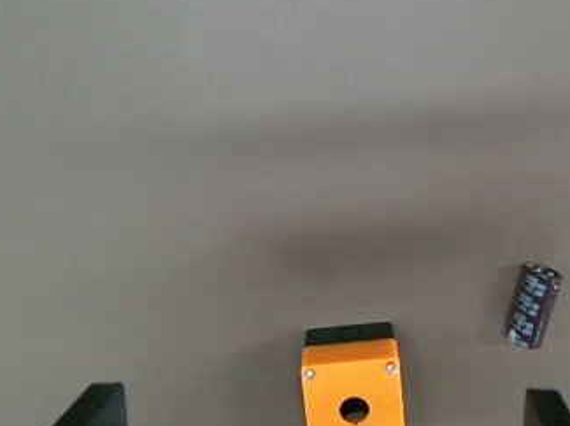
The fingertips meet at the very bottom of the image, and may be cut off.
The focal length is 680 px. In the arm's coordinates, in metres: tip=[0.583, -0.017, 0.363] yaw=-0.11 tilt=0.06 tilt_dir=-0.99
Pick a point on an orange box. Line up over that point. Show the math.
Orange box: at (349, 362)
Spot straight below the gripper: (338, 158)
Error right in the image ~ 0.006 m
Error up in the image ~ -0.142 m
Image right, in the arm's axes = (cos(yaw), sin(yaw)) = (cos(-0.11), sin(-0.11)) = (0.994, -0.110)
Image up, in the arm's axes = (-sin(yaw), cos(yaw)) = (0.110, 0.994)
Move = error right * image right + error up * image up = 0.006 * (0.994, -0.110) + (-0.142) * (0.110, 0.994) = (-0.010, -0.142) m
Target = tip + move = (0.583, -0.017) + (-0.010, -0.142) = (0.573, -0.159) m
Distance to move = sqrt((-0.010)**2 + (-0.142)**2) = 0.142 m
Lined up before the move (within 0.02 m)? 0.142 >= 0.02, so no
